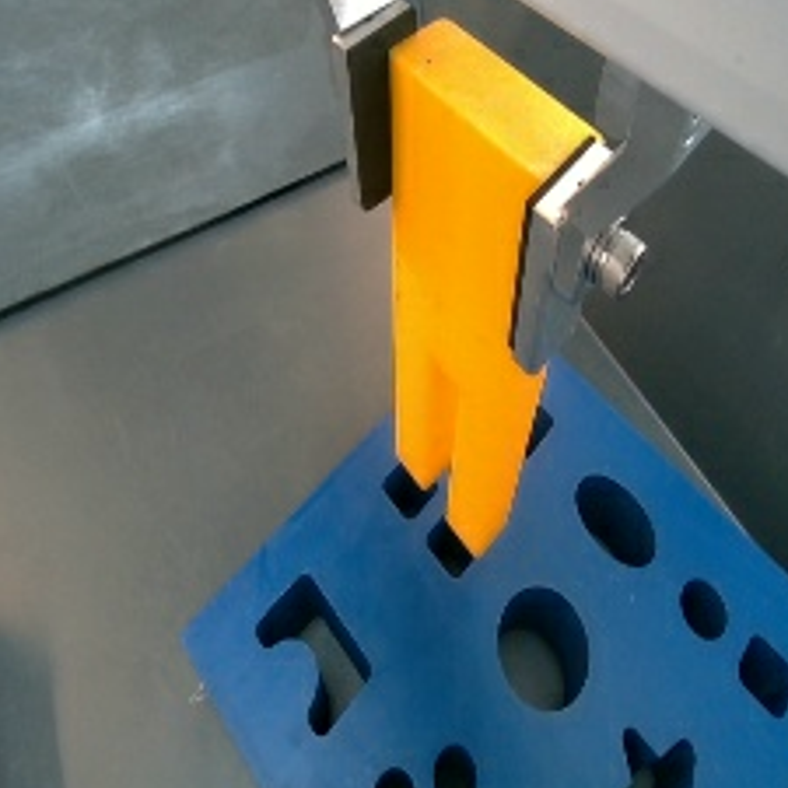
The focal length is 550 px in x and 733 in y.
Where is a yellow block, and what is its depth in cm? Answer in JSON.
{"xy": [474, 141], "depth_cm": 12.6}
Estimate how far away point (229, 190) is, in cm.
44.6
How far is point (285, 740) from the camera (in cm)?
23.3
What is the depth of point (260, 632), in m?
0.26
